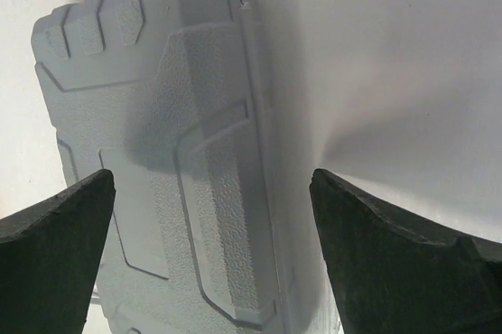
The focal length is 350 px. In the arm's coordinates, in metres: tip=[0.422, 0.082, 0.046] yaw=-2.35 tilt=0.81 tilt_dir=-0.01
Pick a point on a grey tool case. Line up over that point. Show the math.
Grey tool case: at (153, 72)
Where the gripper would land: (211, 176)
Gap right in the image: about -0.017 m
Gap up in the image: about 0.044 m
Image right, in the arm's axes = (cos(yaw), sin(yaw)) = (cos(-2.35), sin(-2.35)) = (-0.703, -0.711)
Image up, in the arm's axes = (-sin(yaw), cos(yaw)) = (0.711, -0.703)
Move = gap right * image right + gap up * image up = -0.017 * (-0.703, -0.711) + 0.044 * (0.711, -0.703) = (0.043, -0.019) m
New position = tip + move = (0.422, 0.082) + (0.043, -0.019) = (0.465, 0.063) m
Distance to move = sqrt(0.043^2 + (-0.019)^2) = 0.047 m
Already lined up (within 0.02 m)? 0.047 >= 0.02, so no
